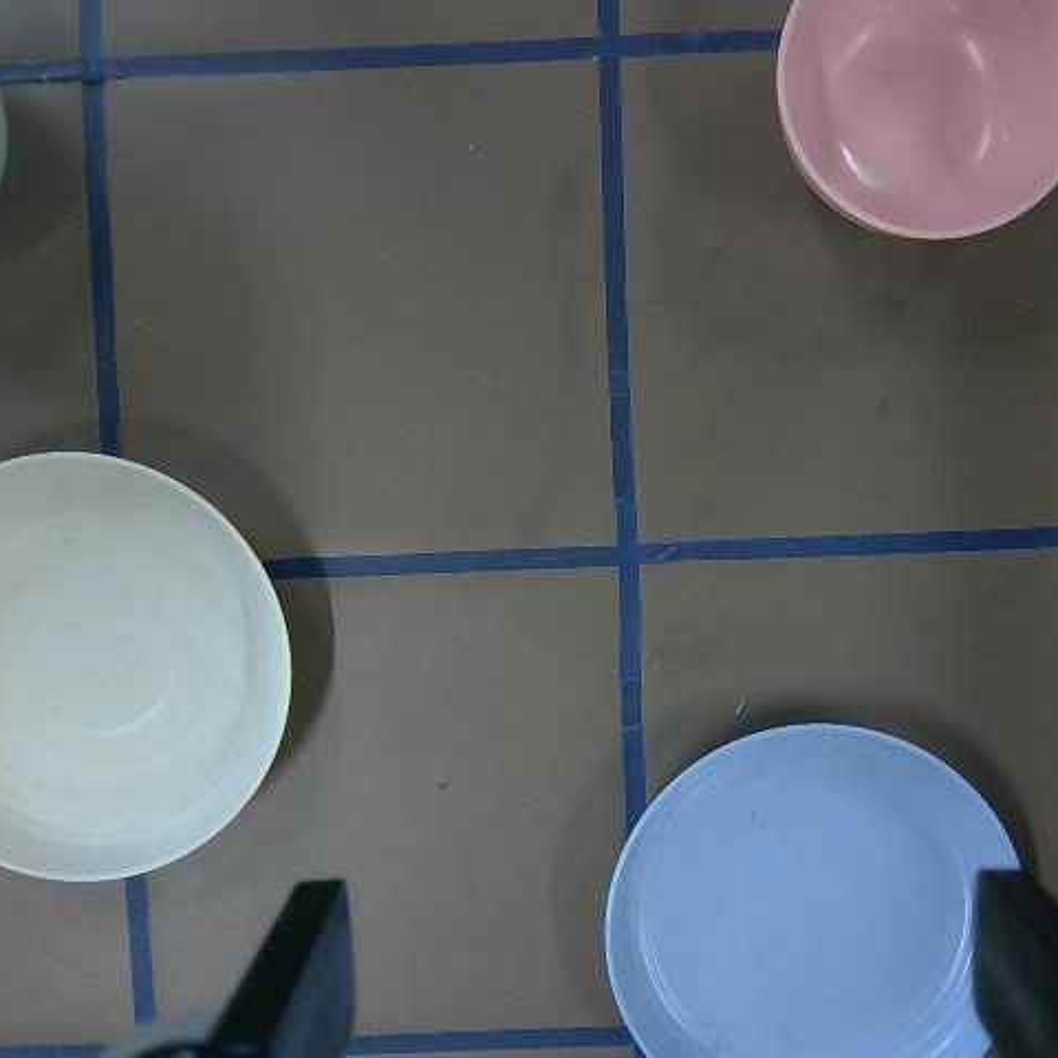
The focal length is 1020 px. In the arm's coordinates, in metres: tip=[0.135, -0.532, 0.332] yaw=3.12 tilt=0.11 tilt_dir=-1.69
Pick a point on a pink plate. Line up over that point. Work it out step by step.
Pink plate: at (935, 115)
Going straight down, the gripper lands at: (604, 656)
Gap right in the image ≈ 0.159 m
Gap up in the image ≈ 0.252 m
Image right, in the arm's axes = (cos(yaw), sin(yaw)) = (cos(3.12), sin(3.12)) = (-1.000, 0.022)
Image up, in the arm's axes = (-sin(yaw), cos(yaw)) = (-0.022, -1.000)
Move = gap right × image right + gap up × image up = 0.159 × (-1.000, 0.022) + 0.252 × (-0.022, -1.000) = (-0.165, -0.249) m
New position = tip + move = (0.135, -0.532) + (-0.165, -0.249) = (-0.030, -0.781) m
Length of the move = √((-0.165)² + (-0.249)²) = 0.299 m
Lined up before the move (within 0.02 m)? 0.299 ≥ 0.02, so no
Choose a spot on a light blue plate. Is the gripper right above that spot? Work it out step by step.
Light blue plate: at (787, 920)
Going straight down, the gripper lands at: (604, 656)
Gap right in the image ≈ 0.088 m
Gap up in the image ≈ -0.131 m
Image right, in the arm's axes = (cos(yaw), sin(yaw)) = (cos(3.12), sin(3.12)) = (-1.000, 0.022)
Image up, in the arm's axes = (-sin(yaw), cos(yaw)) = (-0.022, -1.000)
Move = gap right × image right + gap up × image up = 0.088 × (-1.000, 0.022) + (-0.131) × (-0.022, -1.000) = (-0.085, 0.133) m
New position = tip + move = (0.135, -0.532) + (-0.085, 0.133) = (0.050, -0.399) m
Length of the move = √((-0.085)² + 0.133²) = 0.158 m
Lined up (within 0.02 m)? 0.158 ≥ 0.02, so no
